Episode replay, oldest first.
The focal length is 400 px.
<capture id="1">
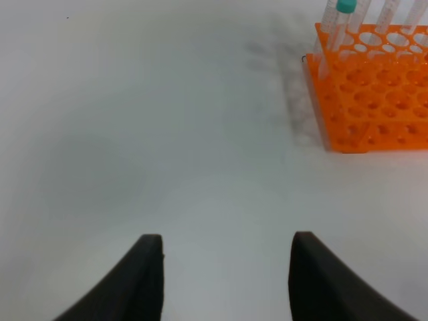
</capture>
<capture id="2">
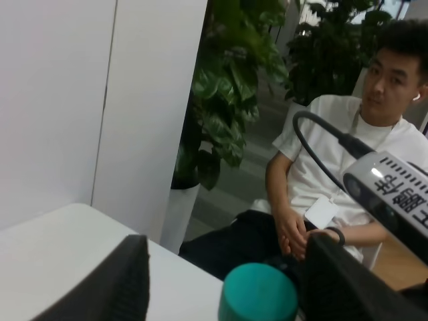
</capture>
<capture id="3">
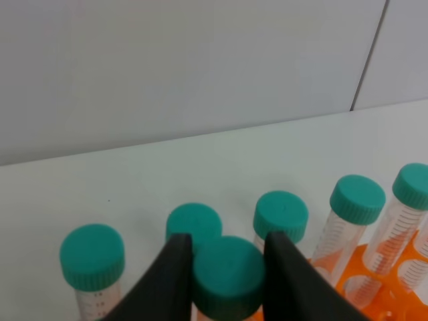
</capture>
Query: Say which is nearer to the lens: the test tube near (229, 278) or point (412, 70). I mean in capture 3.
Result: The test tube near (229, 278)
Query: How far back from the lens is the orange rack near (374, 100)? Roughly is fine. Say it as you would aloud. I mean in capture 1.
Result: Three hundred ninety-two millimetres
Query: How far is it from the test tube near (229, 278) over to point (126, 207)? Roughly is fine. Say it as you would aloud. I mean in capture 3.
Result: Two hundred four millimetres
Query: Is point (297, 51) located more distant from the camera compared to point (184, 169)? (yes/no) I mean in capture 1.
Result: Yes
